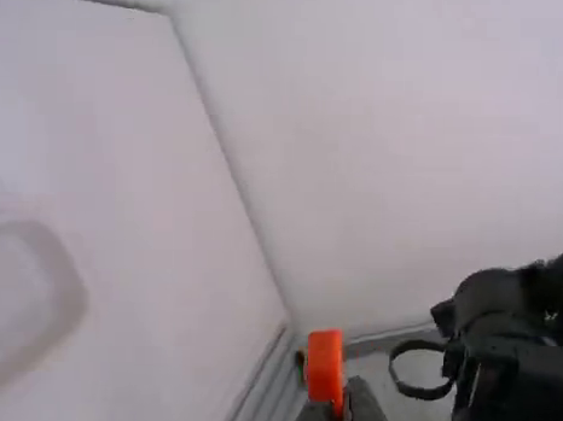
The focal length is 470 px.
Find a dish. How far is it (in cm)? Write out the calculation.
Location: (3, 303)
Edges: (13, 214), (13, 380)
Size in the image = 380 - 214 = 166 px
Actual size ≈ 16.1 cm
Depth = focal length * actual size / size in the image = 470 * 16.1 / 166 = 45.6 cm
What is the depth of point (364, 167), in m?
0.940
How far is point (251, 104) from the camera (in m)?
0.945
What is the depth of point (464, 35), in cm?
82.5
